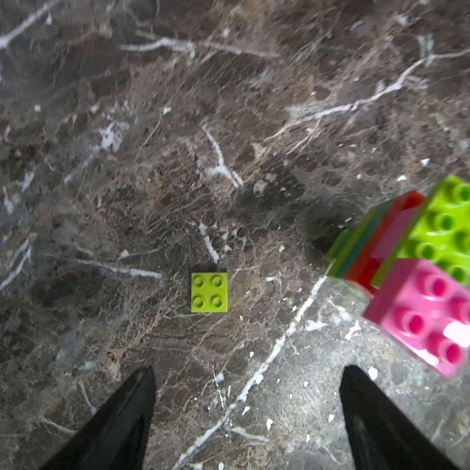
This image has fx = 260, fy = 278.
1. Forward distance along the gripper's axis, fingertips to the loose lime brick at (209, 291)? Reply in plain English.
The remaining forward travel before the fingers are even with the loose lime brick at (209, 291) is 118 mm.
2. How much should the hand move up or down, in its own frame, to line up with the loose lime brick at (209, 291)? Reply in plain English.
The gripper's vertical error to the loose lime brick at (209, 291), expressed in its own frame, is 61 mm down.
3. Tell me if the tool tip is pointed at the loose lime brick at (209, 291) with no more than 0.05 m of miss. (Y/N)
N
